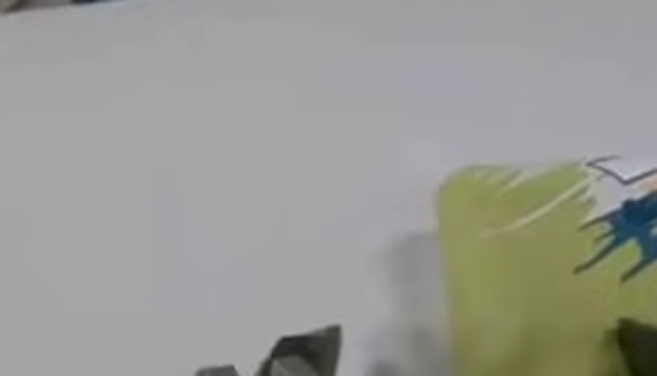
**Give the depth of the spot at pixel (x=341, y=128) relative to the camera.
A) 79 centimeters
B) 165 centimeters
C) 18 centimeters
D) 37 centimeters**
D) 37 centimeters

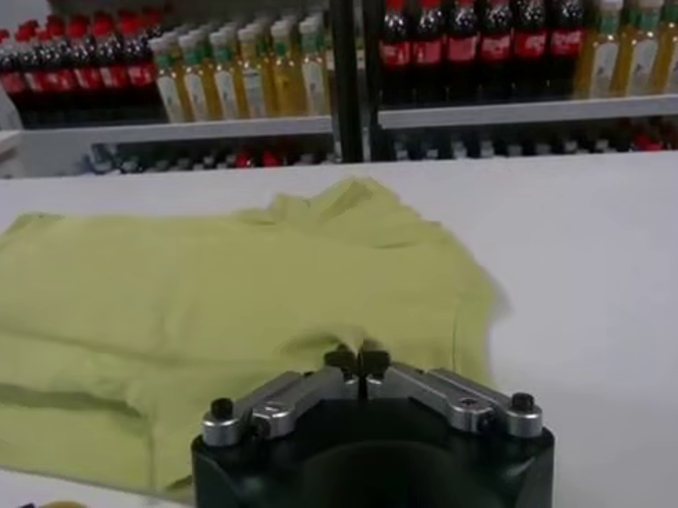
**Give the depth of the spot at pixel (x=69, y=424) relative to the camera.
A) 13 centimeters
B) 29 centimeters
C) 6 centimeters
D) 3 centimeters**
B) 29 centimeters

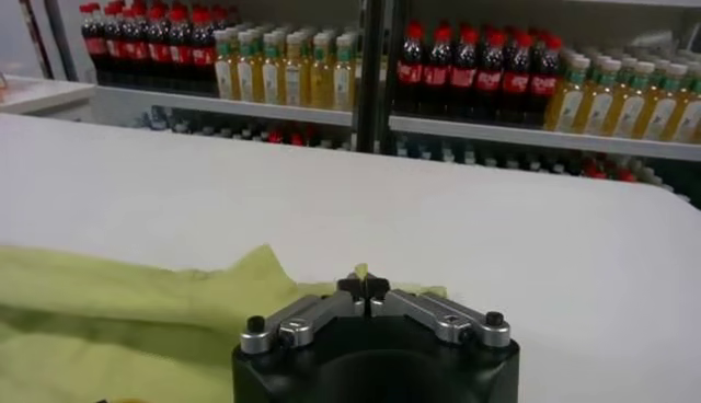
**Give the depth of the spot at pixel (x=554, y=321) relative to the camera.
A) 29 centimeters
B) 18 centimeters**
A) 29 centimeters

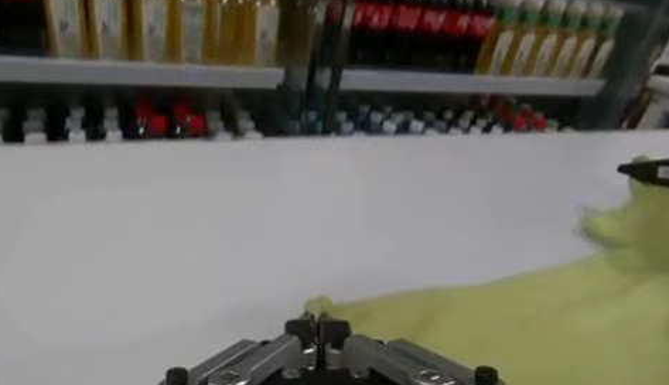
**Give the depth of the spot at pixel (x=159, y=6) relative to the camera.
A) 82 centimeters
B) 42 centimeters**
A) 82 centimeters

